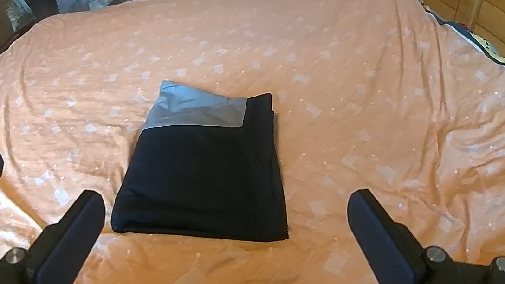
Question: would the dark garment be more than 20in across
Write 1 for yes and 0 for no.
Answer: 0

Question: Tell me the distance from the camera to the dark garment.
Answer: Its depth is about 17.9in.

